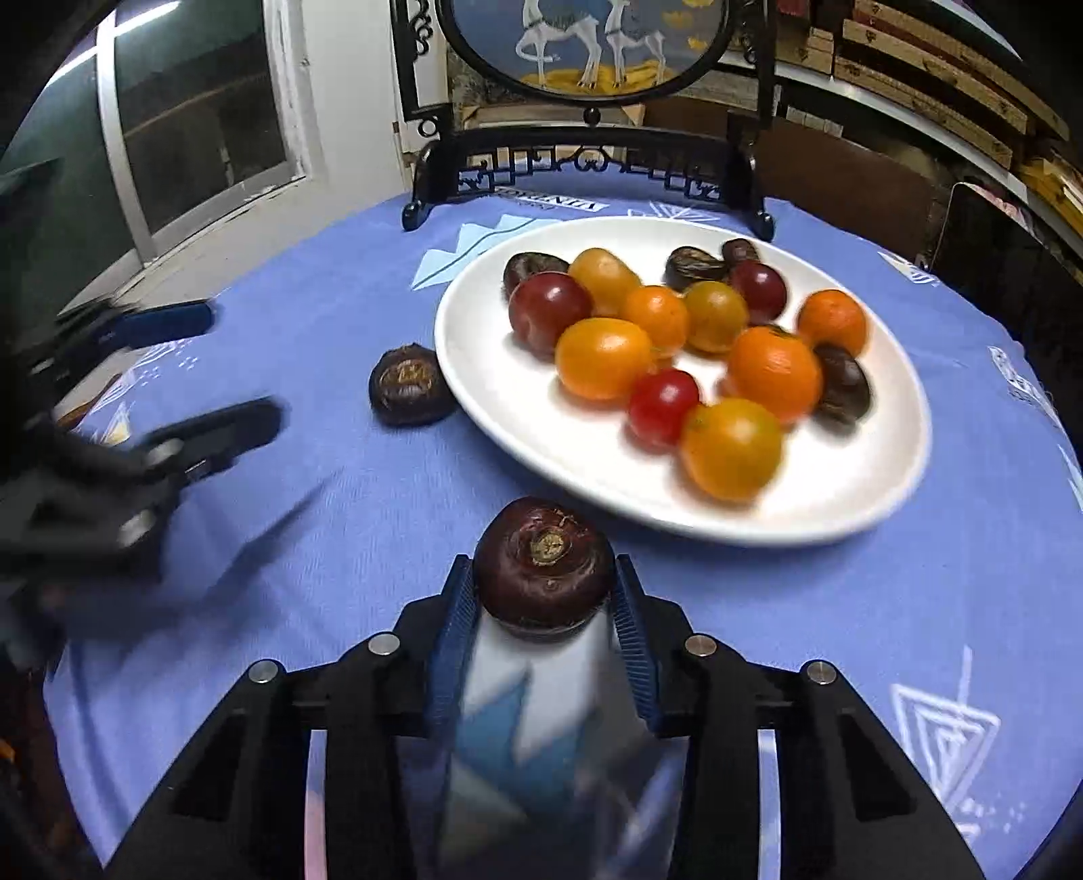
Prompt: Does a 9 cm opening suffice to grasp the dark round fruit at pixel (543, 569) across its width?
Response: yes

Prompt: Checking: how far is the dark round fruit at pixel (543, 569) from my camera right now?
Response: around 11.0 cm

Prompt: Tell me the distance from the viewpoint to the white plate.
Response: around 14.1 cm

